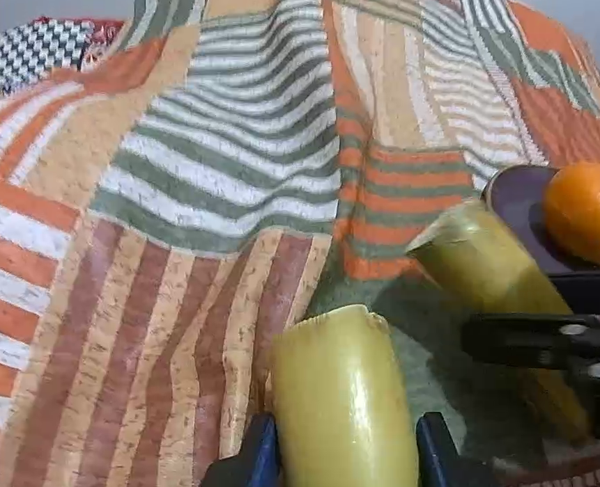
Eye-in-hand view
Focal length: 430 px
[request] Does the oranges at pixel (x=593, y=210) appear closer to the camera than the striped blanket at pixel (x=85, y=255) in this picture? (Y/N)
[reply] N
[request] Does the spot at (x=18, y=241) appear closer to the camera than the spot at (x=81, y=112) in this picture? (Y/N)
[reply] Y
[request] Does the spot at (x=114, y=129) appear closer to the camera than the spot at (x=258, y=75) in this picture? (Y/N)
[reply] Y
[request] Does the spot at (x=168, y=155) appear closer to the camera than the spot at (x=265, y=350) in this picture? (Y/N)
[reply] N
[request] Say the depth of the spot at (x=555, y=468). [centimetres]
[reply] 13 cm
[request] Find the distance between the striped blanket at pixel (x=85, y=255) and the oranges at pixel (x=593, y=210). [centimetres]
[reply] 26 cm
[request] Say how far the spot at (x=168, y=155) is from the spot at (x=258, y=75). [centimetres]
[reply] 15 cm
